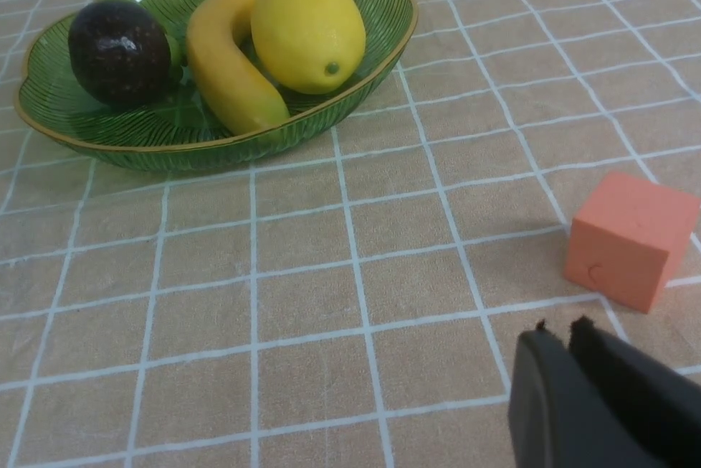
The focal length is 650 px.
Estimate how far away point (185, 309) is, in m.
0.298
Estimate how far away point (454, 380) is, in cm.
25.0
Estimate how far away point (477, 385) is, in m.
0.247
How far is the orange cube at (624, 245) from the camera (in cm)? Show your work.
True span ≈ 4.8 cm
Edges: (605, 295), (650, 182)
Apparent span = √((650 − 605)² + (295 − 182)²) = 122 px
Distance from the camera = focal length × true span / apparent span = 650 × 4.8 / 122 = 25.6 cm
